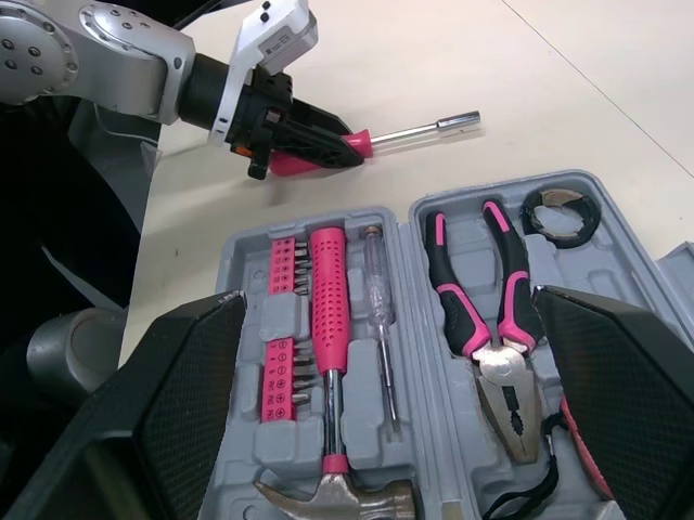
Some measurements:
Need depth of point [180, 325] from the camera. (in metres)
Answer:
0.072 m
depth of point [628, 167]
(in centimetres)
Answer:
28.9 cm
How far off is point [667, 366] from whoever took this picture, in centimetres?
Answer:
6.1 cm
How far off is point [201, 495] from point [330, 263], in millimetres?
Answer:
197 mm
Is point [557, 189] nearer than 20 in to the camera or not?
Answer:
Yes
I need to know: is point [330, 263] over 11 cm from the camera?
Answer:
Yes
